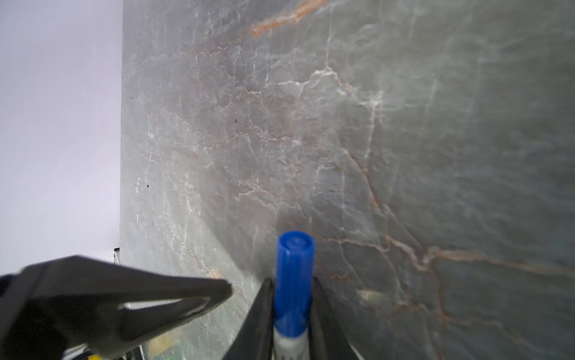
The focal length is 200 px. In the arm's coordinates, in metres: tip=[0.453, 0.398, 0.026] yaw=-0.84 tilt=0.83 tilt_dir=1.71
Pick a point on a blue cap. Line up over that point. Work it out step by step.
Blue cap: pixel (296, 245)
Spot straight below the gripper: (302, 279)
Gap right in the picture ≈ 0.017 m, ignoring height (the point only appears left of the landing spot because of the viewpoint)
Gap up in the picture ≈ 0.026 m
Picture right, in the arm's axes = (cos(yaw), sin(yaw)) = (cos(-0.84), sin(-0.84)) = (0.667, -0.745)
Picture up, in the arm's axes = (-sin(yaw), cos(yaw)) = (0.745, 0.667)
Move = gap right * picture right + gap up * picture up = 0.017 * (0.667, -0.745) + 0.026 * (0.745, 0.667) = (0.031, 0.005) m
New position = tip + move = (0.453, 0.398) + (0.031, 0.005) = (0.484, 0.403) m
Distance to move = sqrt(0.031^2 + 0.005^2) = 0.031 m
Lined up already (within 0.02 m)? 0.031 >= 0.02, so no
